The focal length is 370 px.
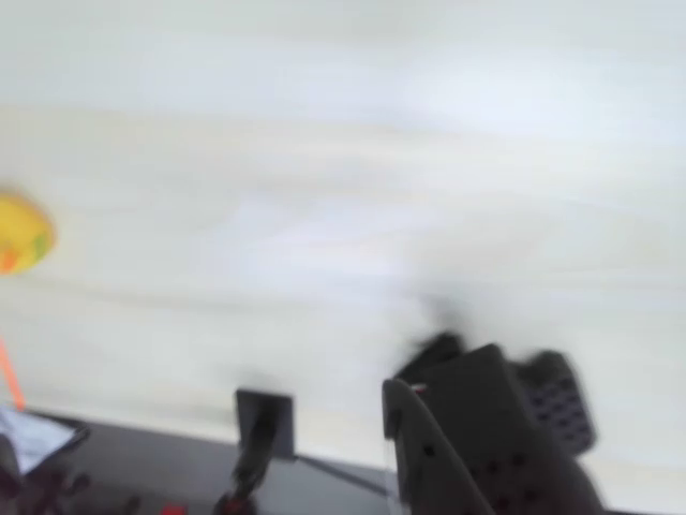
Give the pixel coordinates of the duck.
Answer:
(20, 234)

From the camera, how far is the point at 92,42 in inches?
9.67

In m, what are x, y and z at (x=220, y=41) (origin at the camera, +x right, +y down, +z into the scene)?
(-0.058, -0.150, 0.232)

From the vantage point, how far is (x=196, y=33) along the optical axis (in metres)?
0.234

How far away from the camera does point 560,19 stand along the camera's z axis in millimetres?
201

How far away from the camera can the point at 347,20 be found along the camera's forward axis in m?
0.218

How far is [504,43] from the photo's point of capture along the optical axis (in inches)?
8.22

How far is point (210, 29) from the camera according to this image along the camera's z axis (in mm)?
231

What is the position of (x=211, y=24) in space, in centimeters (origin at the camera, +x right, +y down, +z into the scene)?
(-6.3, -15.9, 23.0)

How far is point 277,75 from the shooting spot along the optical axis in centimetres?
23.3

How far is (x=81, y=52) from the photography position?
249 mm
